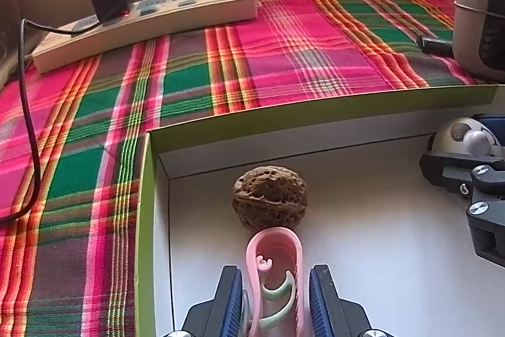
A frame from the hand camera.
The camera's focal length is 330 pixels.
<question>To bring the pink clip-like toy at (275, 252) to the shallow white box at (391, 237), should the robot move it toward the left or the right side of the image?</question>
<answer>right</answer>
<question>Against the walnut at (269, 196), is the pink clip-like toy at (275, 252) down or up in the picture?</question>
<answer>down</answer>
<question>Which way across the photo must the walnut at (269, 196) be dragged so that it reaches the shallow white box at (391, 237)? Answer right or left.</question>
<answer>right</answer>
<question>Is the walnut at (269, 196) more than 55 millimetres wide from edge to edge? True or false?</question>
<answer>false</answer>
